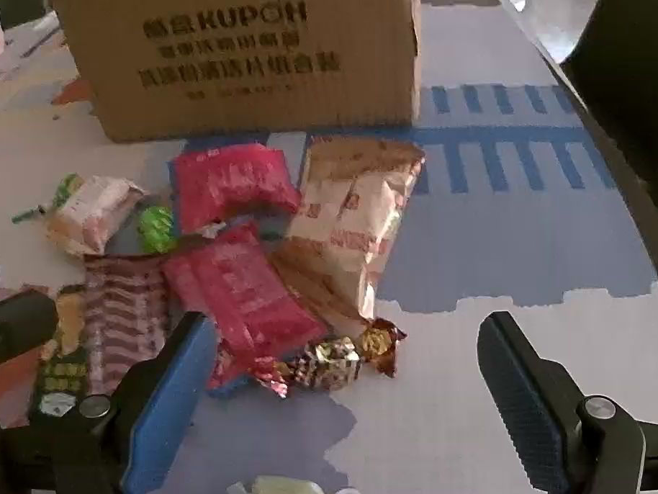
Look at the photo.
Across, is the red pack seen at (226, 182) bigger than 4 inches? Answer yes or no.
No
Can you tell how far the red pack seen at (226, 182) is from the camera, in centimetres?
22
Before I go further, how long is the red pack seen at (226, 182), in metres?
0.06
